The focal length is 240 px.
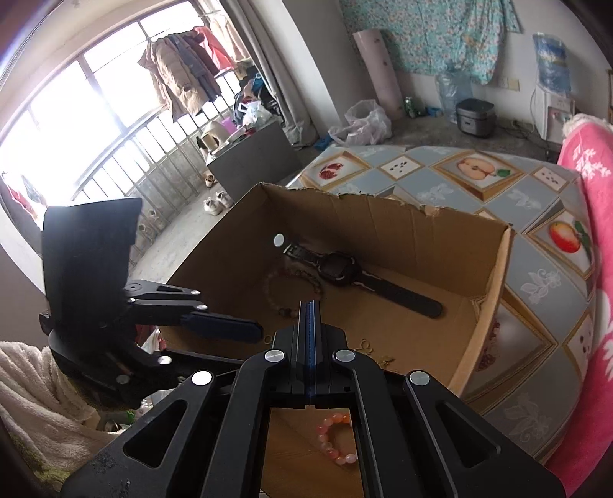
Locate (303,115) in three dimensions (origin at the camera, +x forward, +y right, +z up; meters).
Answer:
(1.611, -0.074, 1.056)

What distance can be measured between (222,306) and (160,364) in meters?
0.223

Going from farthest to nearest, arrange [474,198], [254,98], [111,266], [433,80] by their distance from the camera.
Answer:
[254,98]
[433,80]
[474,198]
[111,266]

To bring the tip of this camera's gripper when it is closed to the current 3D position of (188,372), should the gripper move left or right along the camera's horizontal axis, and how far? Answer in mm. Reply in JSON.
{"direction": "left", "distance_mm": 65}

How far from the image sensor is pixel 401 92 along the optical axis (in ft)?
4.862

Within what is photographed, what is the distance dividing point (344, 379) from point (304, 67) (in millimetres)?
1780

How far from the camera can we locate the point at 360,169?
0.430m

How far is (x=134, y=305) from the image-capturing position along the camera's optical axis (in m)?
0.132

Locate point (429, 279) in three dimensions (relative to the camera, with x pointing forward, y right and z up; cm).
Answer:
(22.5, 12.2, -3.0)

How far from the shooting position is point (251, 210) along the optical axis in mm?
302

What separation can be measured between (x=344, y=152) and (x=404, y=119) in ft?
4.685

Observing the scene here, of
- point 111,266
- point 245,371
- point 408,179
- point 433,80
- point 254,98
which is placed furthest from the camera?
point 254,98

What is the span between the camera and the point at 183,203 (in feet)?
7.182

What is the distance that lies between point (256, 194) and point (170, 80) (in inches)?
77.41

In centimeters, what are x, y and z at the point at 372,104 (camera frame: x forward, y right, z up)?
(143.8, 43.9, 107.1)

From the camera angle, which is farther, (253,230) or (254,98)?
(254,98)

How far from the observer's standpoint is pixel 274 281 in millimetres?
326

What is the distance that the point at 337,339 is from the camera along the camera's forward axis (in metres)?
0.093

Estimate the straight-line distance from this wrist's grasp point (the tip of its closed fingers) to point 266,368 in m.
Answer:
0.062

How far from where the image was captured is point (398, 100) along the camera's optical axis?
1.440 meters

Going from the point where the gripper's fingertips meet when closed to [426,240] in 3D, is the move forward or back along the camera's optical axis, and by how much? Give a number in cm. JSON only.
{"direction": "forward", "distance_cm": 5.6}

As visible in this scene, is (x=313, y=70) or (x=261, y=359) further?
(x=313, y=70)

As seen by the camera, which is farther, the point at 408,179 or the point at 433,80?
the point at 433,80

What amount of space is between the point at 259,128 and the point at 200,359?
152.0 cm

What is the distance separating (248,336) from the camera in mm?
149

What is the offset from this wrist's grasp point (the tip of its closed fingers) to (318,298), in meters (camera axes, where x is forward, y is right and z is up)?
(0.147, 0.006, -0.019)
